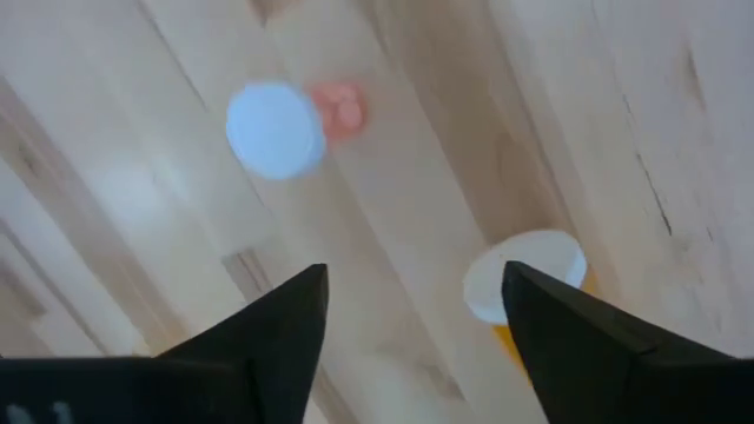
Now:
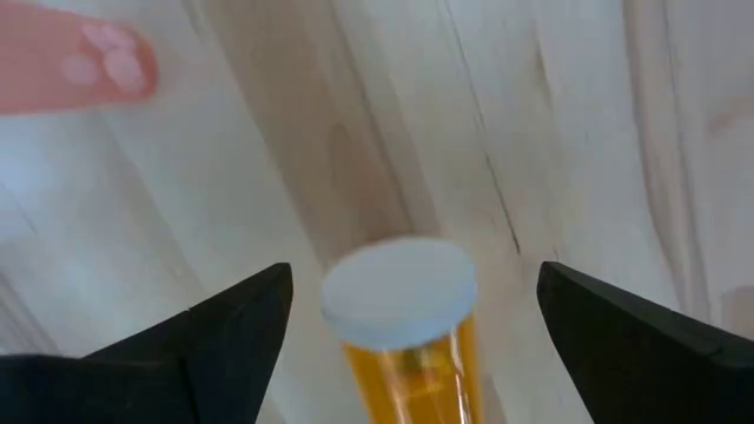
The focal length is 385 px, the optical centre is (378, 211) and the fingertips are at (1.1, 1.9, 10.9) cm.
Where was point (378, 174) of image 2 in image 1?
[537, 172]
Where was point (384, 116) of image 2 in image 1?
[542, 122]
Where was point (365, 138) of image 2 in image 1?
[526, 140]
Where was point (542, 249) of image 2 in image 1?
[695, 230]
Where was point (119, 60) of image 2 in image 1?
[347, 107]
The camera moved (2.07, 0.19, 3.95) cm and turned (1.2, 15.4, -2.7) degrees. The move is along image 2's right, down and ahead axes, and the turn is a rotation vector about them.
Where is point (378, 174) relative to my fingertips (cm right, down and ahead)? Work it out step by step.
Same point in image 1: (537, 172)
Lens distortion: small
Corrected for the turn = (537, 172) rotated by (-1.2, -15.4, 2.7) degrees = (427, 187)
Parallax in x = 427 - 378 = 49 px
Pixels from centre = 427 - 378 = 49 px
Depth = (focal length * move right - pixels from centre * move ahead) / parallax = (385 * 2.07 - 49 * 3.95) / 49 = (796.95 - 193.55) / 49 = 603.4 / 49 = 12.3 cm
Right of the camera = (x - centre x) * depth / focal length = (378 - 378) * 12.3 / 385 = 0.0 cm
Down from the camera = (y - centre y) * depth / focal length = (174 - 211) * 12.3 / 385 = -1.2 cm
Offset = (right, down, depth) - fingertips = (0.0, -1.2, 12.3) - (1.1, 1.9, 10.9) = (-1.1, -3.1, 1.4) cm
Between the fingers? no
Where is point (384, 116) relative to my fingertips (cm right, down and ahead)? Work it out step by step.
Same point in image 1: (542, 122)
Lens distortion: small
Corrected for the turn = (542, 122) rotated by (-1.2, -15.4, 2.7) degrees = (433, 142)
Parallax in x = 433 - 384 = 49 px
Pixels from centre = 433 - 378 = 55 px
Depth = (focal length * move right - pixels from centre * move ahead) / parallax = (385 * 2.07 - 55 * 3.95) / 49 = (796.95 - 217.25) / 49 = 579.7 / 49 = 11.8 cm
Right of the camera = (x - centre x) * depth / focal length = (384 - 378) * 11.8 / 385 = 0.2 cm
Down from the camera = (y - centre y) * depth / focal length = (116 - 211) * 11.8 / 385 = -2.9 cm
Offset = (right, down, depth) - fingertips = (0.2, -2.9, 11.8) - (1.1, 1.9, 10.9) = (-0.9, -4.8, 0.9) cm
Between the fingers? no
